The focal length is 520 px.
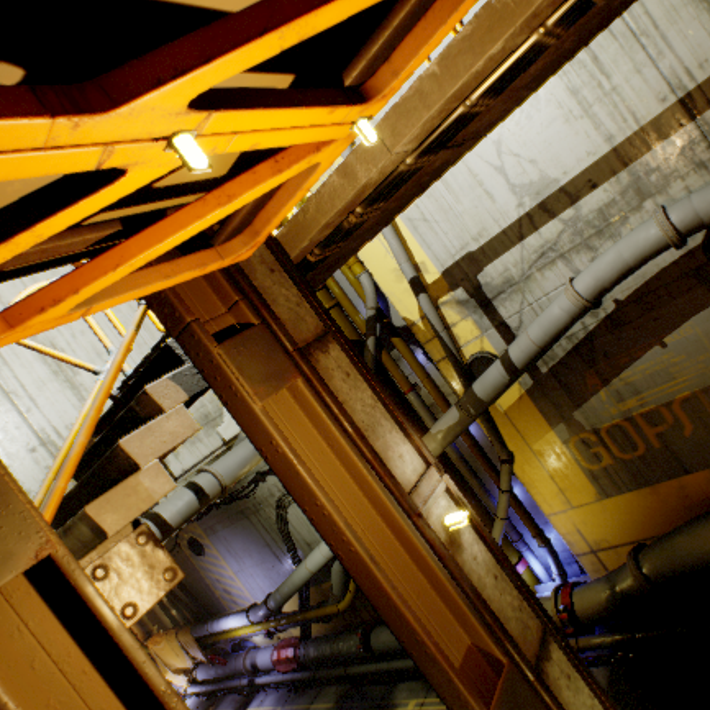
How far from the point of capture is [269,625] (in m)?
17.0

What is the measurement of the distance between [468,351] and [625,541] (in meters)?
4.92

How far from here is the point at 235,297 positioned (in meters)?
3.68

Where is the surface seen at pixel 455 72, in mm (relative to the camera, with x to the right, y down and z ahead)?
(613, -1706, 3107)

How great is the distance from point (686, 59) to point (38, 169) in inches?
331

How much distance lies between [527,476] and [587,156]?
6.37m

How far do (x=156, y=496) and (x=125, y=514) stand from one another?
0.22m

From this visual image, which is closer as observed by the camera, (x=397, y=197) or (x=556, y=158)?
(x=397, y=197)

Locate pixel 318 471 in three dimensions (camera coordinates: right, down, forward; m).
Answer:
(-0.24, 0.80, 3.66)

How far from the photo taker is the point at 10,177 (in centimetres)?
137

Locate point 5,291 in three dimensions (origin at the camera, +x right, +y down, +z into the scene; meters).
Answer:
(-5.48, -1.02, 8.59)

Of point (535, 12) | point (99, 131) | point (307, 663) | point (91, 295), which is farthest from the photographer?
point (307, 663)

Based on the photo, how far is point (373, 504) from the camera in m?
3.79

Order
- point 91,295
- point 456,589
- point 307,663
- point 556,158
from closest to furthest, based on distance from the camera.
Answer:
point 91,295
point 456,589
point 556,158
point 307,663

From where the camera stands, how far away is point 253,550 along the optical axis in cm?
1781

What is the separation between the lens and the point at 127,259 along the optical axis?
230 cm

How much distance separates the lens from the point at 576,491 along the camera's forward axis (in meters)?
10.4

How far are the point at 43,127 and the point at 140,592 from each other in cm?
284

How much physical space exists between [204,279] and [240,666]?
19229mm

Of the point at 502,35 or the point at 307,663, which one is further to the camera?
the point at 307,663

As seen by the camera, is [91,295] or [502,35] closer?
[91,295]

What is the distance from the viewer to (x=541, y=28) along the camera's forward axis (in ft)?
9.99

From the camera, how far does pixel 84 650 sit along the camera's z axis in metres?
2.44
